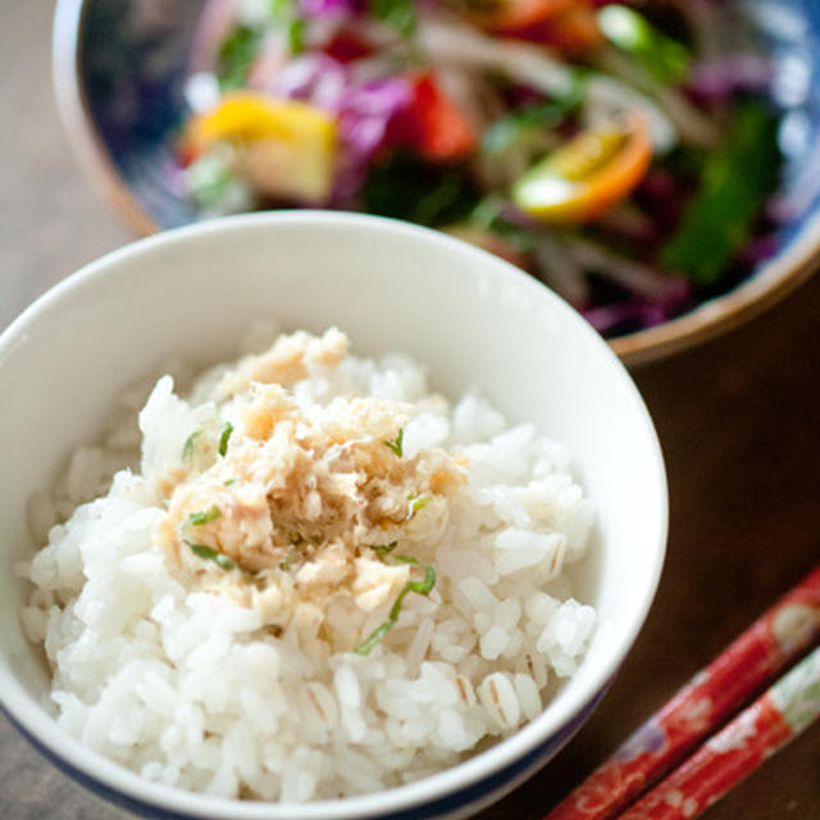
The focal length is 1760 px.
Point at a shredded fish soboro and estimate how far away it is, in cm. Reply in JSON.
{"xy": [305, 495], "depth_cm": 27.8}
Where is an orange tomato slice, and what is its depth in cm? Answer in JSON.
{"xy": [587, 173], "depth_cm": 44.1}
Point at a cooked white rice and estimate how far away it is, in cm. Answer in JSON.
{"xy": [264, 682], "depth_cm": 27.0}
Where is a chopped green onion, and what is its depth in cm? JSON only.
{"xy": [399, 602], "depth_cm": 27.6}
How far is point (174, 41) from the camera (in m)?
0.459
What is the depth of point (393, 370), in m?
0.326
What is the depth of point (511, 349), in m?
0.322
